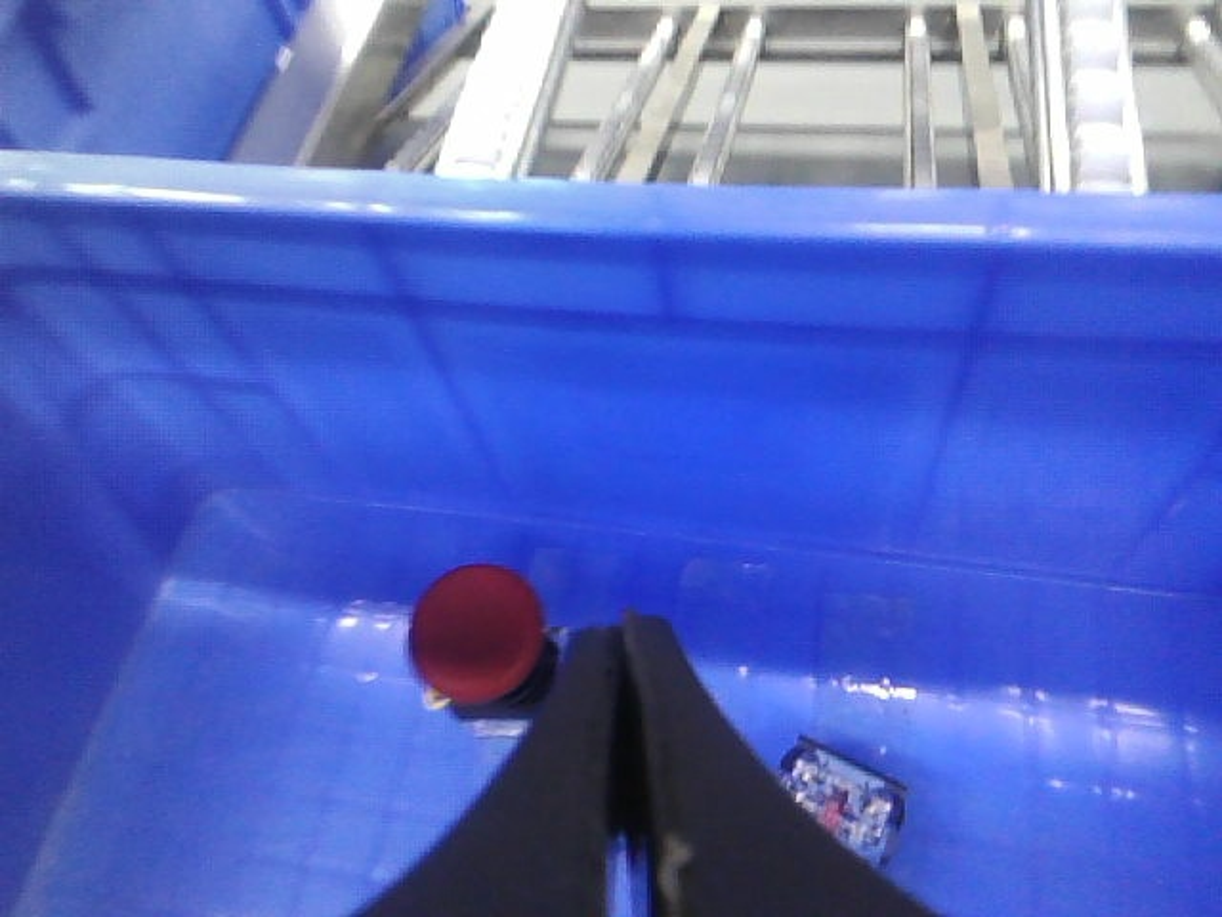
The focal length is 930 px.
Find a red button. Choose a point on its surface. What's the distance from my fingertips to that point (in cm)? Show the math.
Where the fingertips would meet: at (624, 692), depth ~ 11.7 cm
Red button: at (478, 621), depth ~ 24.3 cm
Ahead = object depth - fingertip depth = 24.3 - 11.7 = 12.6 cm
Right of the fingertips ~ -3.7 cm
Down from the fingertips ~ 1.6 cm
Total distance = sqrt(ahead**2 + right**2 + down**2) = sqrt(12.6**2 + (-3.7)**2 + 1.6**2) = 13.2 cm
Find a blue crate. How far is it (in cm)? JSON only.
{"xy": [884, 438], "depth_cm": 24.4}
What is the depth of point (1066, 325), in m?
0.20
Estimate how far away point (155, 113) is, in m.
0.41
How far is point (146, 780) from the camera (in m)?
0.31
